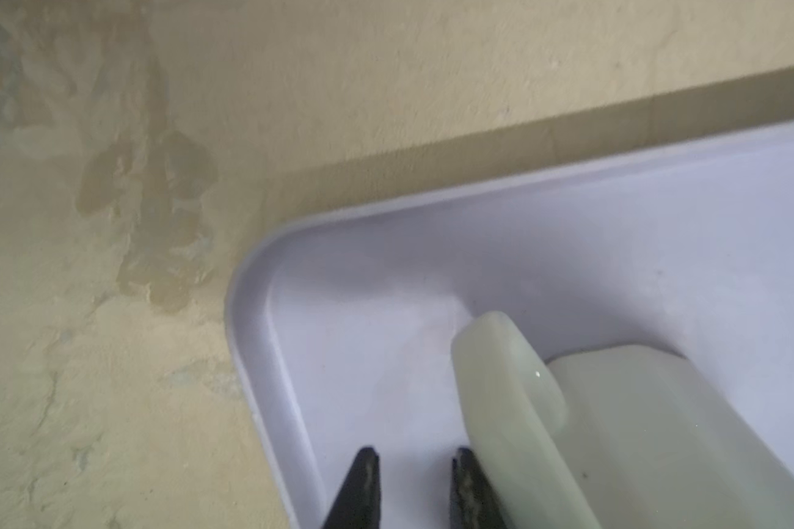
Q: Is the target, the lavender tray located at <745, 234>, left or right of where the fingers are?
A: Right
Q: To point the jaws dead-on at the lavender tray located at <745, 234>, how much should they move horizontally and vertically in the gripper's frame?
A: Right: 0.095 m, up: 0.035 m
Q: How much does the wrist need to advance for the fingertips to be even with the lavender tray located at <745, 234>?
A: Approximately 0.047 m
